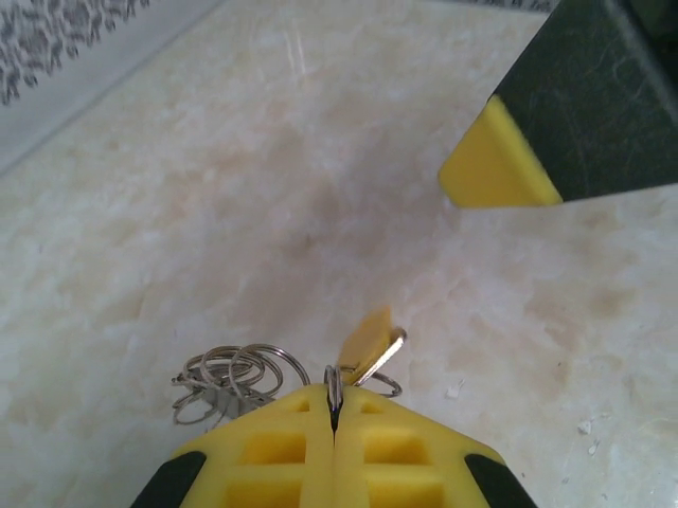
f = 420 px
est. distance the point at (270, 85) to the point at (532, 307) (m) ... 0.35
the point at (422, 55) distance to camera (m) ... 0.45
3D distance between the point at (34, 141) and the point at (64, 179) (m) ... 0.10
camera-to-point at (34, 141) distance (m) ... 0.47
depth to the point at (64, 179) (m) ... 0.42
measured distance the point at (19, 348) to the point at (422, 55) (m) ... 0.46
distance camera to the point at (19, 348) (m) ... 0.31
